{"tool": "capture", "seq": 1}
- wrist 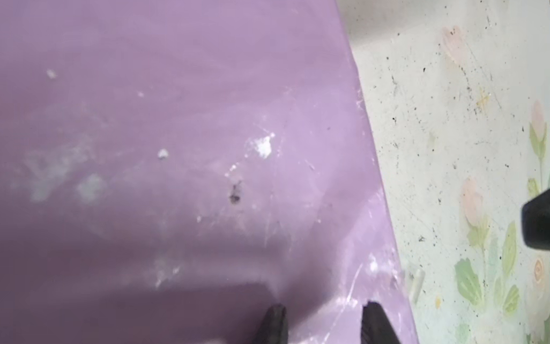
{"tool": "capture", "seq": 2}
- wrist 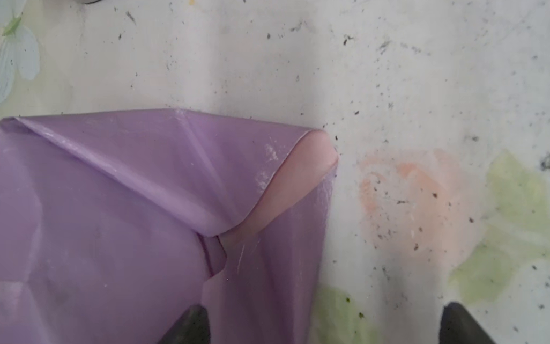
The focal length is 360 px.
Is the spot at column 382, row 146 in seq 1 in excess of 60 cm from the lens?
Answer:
nope
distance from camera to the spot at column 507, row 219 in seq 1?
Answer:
34.1 cm
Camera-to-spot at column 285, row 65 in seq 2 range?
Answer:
16.3 cm
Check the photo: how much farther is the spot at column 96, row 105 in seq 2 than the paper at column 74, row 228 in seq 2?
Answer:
11.5 cm
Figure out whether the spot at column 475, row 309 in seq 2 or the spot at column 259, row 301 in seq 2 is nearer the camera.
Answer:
the spot at column 475, row 309 in seq 2
